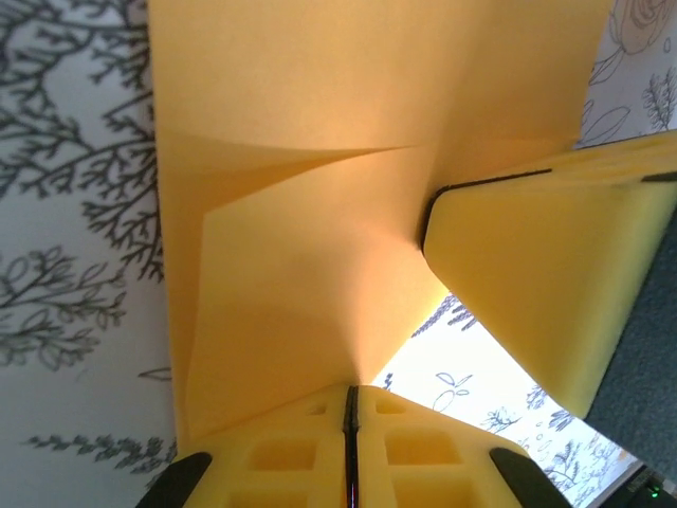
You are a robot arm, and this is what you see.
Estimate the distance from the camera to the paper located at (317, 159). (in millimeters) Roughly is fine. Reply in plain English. Somewhere near 64 millimetres.
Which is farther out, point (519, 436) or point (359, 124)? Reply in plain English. Point (519, 436) lies farther out.
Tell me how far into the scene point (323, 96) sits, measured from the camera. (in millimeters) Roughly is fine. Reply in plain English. About 60 millimetres from the camera.
